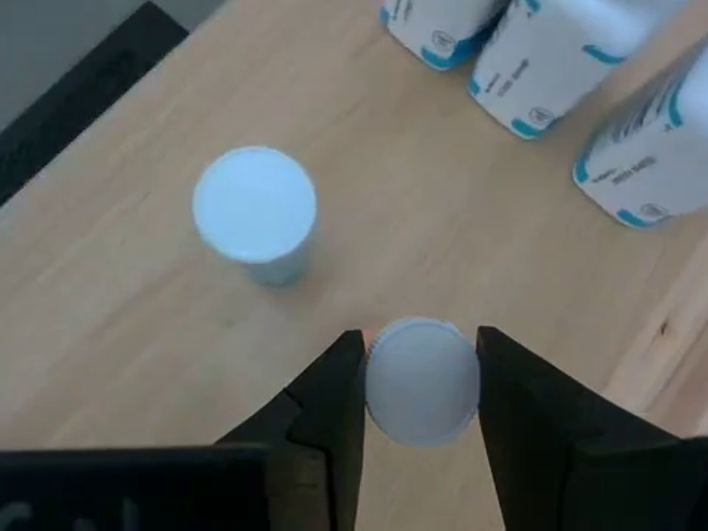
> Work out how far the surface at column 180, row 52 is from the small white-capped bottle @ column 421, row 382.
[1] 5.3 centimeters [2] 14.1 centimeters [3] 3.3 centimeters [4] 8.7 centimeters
[2]
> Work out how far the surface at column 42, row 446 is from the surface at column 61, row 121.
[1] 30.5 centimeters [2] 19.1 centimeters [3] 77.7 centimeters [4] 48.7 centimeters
[4]
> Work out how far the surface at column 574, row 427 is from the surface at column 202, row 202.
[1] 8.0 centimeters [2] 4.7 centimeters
[1]
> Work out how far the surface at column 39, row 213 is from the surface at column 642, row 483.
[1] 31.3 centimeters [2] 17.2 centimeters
[2]
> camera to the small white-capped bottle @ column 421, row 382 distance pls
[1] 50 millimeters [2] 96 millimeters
[2]
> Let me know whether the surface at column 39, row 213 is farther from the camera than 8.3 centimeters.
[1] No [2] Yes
[2]
